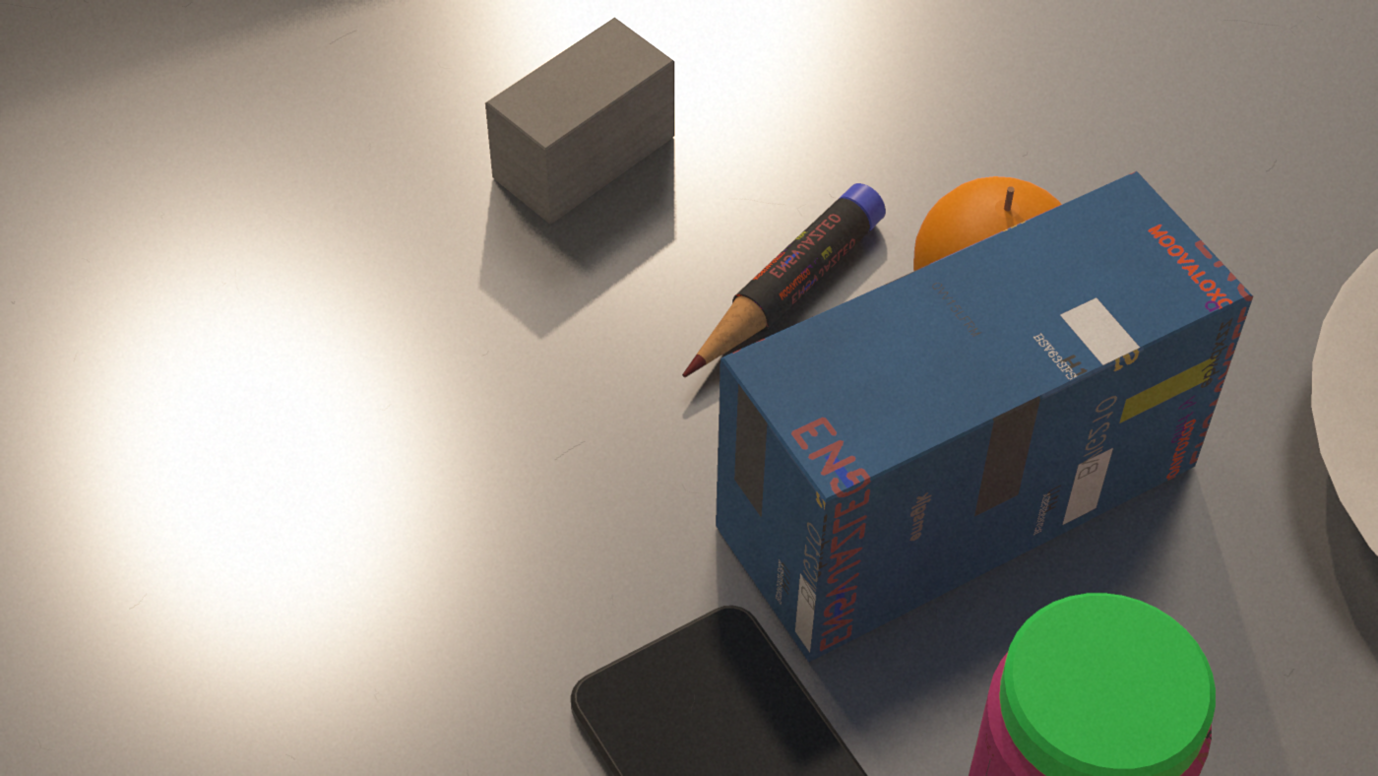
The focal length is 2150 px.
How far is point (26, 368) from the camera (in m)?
0.779
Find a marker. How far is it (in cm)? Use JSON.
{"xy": [793, 271], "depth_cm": 78.7}
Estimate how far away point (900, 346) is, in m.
0.666
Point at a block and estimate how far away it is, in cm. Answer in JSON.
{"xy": [582, 119], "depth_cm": 79.6}
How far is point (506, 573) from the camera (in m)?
0.728
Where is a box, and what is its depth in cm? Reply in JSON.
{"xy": [971, 410], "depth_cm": 65.1}
